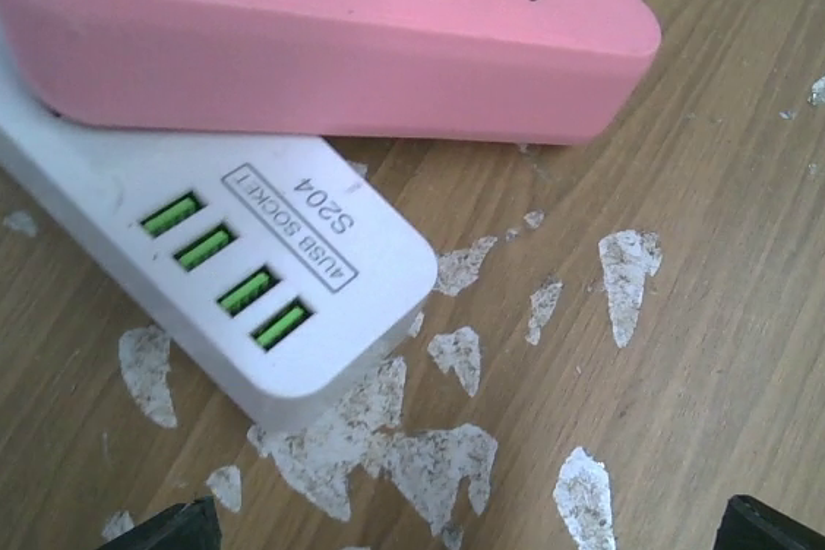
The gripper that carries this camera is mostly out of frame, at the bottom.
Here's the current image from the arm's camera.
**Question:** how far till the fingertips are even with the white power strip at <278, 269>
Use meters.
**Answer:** Around 0.040 meters forward.

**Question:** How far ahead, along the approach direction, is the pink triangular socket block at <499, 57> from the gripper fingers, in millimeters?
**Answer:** 63 millimeters along the approach axis.

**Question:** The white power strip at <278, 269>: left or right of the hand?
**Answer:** The white power strip at <278, 269>? left.

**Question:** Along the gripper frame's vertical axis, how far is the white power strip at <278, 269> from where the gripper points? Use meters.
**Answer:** Shift 0.033 meters up.

